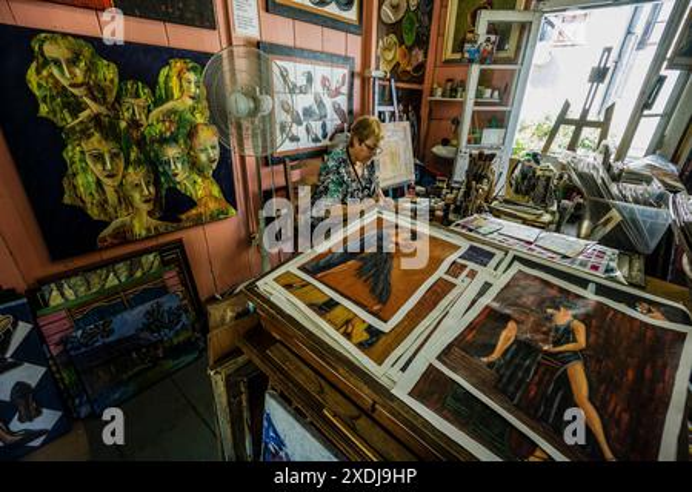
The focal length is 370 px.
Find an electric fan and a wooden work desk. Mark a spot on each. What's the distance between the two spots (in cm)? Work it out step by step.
Electric fan: pixel (251, 111), depth: about 162.1 cm
Wooden work desk: pixel (352, 386), depth: about 72.7 cm
Difference across the image: about 97.8 cm
Depth difference = 162.1 - 72.7 = 89.4 cm
Total distance = sqrt(difference across the image^2 + depth difference^2) = sqrt(97.8^2 + 89.4^2) = 132.5 cm
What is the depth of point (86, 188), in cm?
148.0
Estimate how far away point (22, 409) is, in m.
1.404
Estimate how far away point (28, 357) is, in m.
1.408
